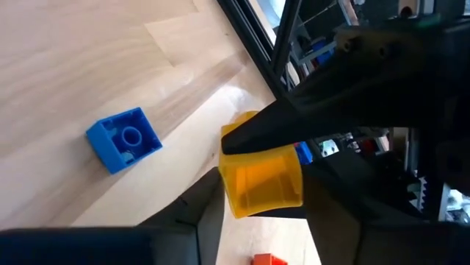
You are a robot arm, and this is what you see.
fingertip move to the small blue block at <123, 138> (L/R, U/D, F/B) - Left: 0.08 m, up: 0.00 m, forward: 0.03 m
the yellow block at <261, 174> camera depth - 0.11 m
